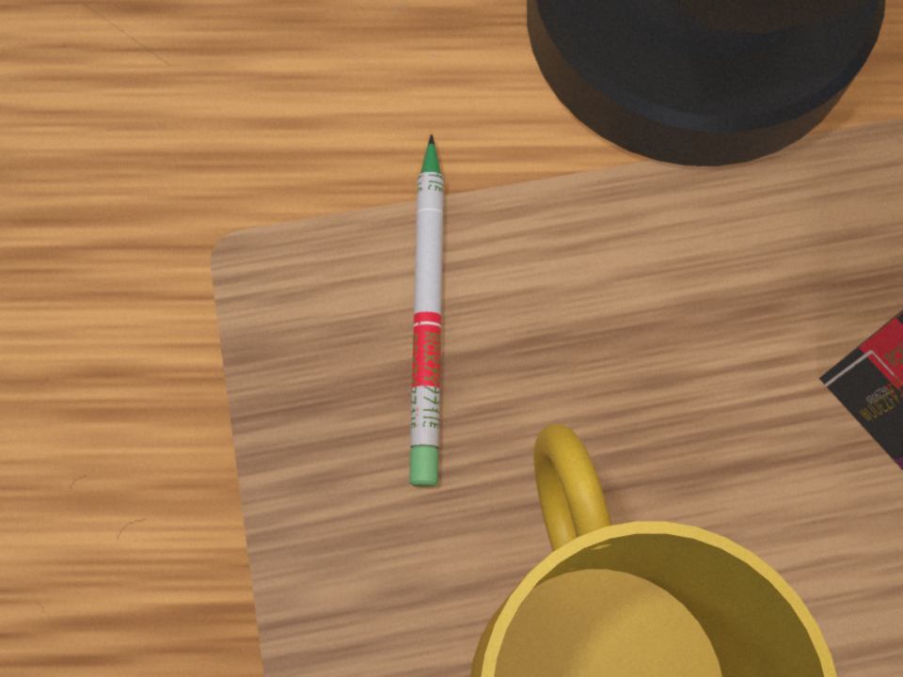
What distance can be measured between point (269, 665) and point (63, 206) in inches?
7.39

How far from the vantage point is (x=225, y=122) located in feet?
1.37

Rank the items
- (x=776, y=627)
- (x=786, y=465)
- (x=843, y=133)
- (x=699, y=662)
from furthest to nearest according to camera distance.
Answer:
(x=843, y=133) > (x=786, y=465) > (x=699, y=662) > (x=776, y=627)

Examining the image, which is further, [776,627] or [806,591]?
[806,591]

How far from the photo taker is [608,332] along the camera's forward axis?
39.0 cm

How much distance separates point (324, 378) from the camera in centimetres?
38.4

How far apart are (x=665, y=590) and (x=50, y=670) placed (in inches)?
8.14

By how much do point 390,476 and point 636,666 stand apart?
10.4 cm

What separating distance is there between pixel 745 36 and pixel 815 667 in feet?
0.71

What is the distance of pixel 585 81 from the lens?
386 mm

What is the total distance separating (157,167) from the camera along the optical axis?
410 mm

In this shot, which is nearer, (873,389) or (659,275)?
(873,389)

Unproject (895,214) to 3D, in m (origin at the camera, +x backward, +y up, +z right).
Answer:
(-0.405, 0.047, 0.168)

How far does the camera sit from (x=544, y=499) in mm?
340

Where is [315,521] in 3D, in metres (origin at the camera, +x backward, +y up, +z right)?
(-0.369, -0.063, -0.047)

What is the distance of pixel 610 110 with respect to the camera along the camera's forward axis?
0.39 m

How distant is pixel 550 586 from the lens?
35.9 cm

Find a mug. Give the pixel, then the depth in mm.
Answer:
[641, 595], 358 mm
